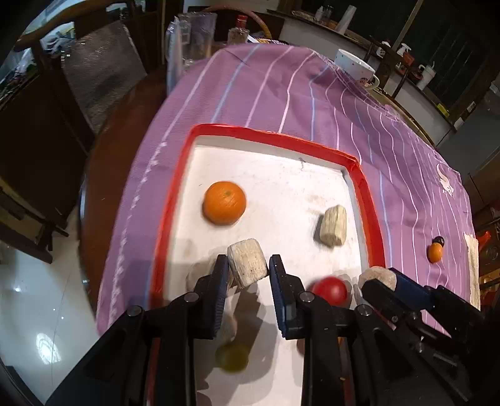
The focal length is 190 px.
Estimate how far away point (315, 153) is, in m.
0.215
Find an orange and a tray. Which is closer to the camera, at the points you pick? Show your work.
Orange: at (224, 203), depth ≈ 15.1 cm
Tray: at (275, 137), depth ≈ 20.0 cm
Compare the depths: 15.1 < 20.0
Closer: orange
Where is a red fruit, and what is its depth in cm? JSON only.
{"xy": [331, 289], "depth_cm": 13.8}
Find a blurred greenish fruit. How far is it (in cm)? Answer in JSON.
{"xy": [233, 356], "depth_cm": 10.8}
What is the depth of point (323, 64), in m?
0.283
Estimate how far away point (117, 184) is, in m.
0.199
